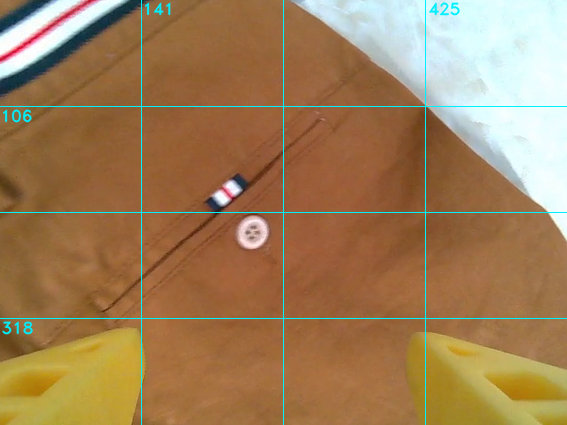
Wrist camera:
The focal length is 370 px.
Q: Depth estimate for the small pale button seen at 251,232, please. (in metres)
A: 0.162 meters.
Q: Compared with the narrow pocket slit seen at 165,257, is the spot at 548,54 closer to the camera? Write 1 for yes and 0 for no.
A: 0
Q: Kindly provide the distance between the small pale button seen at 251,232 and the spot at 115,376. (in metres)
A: 0.090 meters.
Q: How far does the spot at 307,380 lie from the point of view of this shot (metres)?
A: 0.167 meters.
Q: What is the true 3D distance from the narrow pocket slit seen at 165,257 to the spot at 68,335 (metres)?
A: 0.046 meters.
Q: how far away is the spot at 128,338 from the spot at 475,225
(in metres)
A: 0.174 meters.
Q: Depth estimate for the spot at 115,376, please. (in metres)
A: 0.078 meters.
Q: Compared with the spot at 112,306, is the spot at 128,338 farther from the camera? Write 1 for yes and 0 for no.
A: 0
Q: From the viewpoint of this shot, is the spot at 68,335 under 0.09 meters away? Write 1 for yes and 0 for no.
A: 0
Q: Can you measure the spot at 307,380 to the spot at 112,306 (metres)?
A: 0.091 meters.
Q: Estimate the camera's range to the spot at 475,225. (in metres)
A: 0.193 meters.
